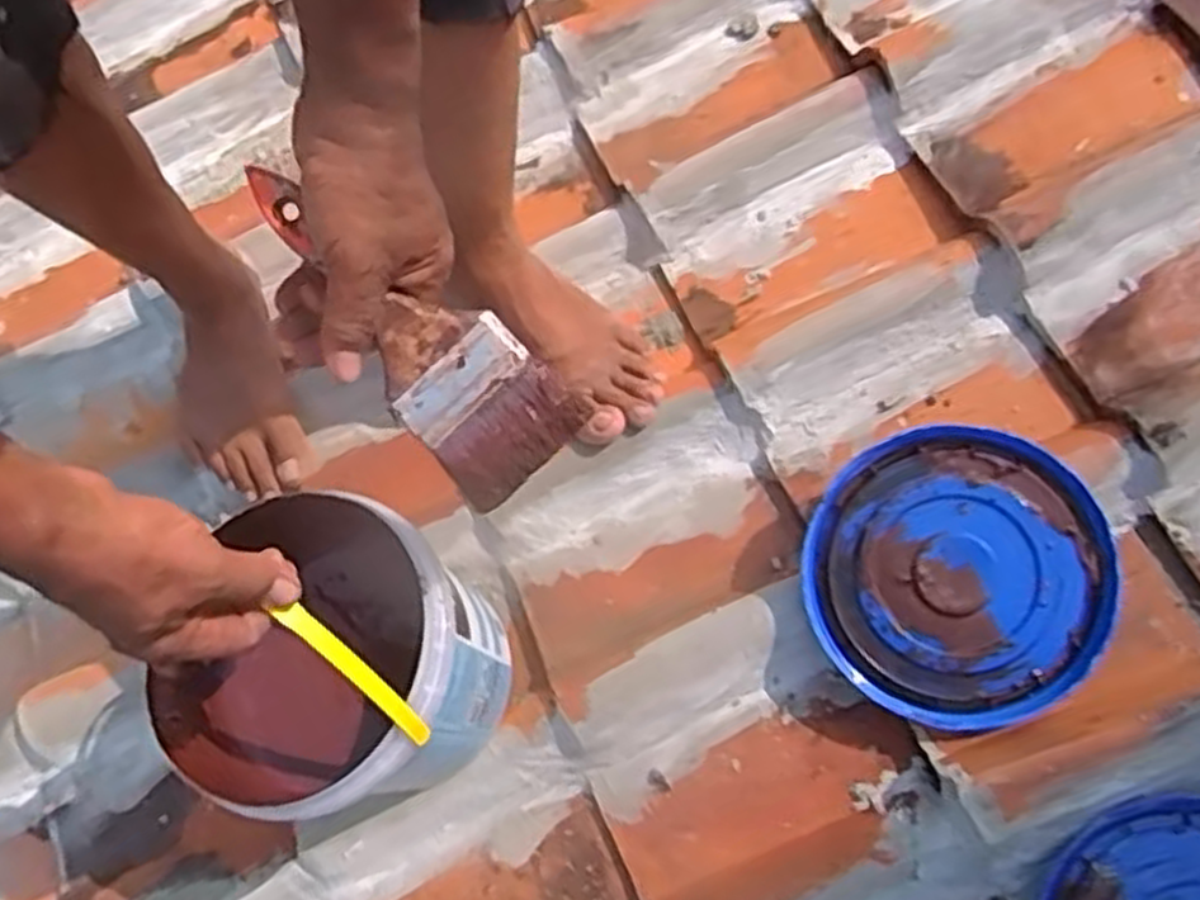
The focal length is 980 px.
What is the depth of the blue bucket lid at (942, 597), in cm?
69.4
